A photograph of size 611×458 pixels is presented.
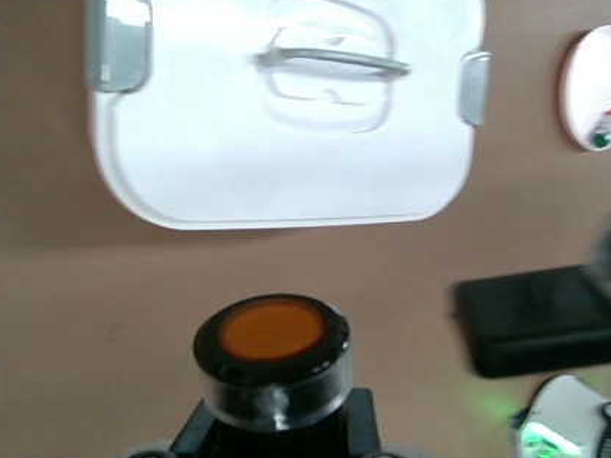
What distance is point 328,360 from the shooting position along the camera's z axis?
12.0cm

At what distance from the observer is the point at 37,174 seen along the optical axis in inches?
18.57

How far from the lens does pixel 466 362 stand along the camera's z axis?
80.6 centimetres

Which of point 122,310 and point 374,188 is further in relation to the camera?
point 122,310

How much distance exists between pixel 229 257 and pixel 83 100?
199 mm

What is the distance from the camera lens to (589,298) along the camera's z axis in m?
0.199

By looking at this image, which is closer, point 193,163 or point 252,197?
point 193,163

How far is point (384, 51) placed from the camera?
44.7 cm

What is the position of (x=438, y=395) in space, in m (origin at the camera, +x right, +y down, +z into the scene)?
(0.183, 0.228, 0.786)

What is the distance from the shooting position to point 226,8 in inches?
14.62

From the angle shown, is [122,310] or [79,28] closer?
[79,28]

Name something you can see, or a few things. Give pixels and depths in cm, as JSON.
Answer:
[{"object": "cap", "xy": [273, 338], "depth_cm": 12.7}]

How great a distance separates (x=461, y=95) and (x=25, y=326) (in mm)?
420

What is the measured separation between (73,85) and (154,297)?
0.201 meters

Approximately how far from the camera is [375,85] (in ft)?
1.465

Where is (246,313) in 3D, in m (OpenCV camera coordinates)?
(-0.014, 0.020, 0.137)

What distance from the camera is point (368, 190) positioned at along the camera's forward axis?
0.461 meters
